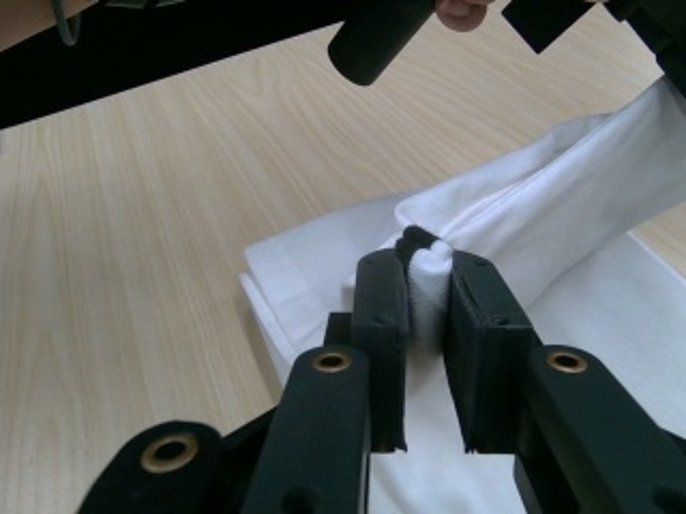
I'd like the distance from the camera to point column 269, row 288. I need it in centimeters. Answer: 23 cm
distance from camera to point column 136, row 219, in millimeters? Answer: 302 mm
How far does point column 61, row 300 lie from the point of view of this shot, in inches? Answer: 10 in
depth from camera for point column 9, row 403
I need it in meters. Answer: 0.23 m
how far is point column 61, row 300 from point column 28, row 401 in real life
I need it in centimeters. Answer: 6 cm
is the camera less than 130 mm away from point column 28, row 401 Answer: no
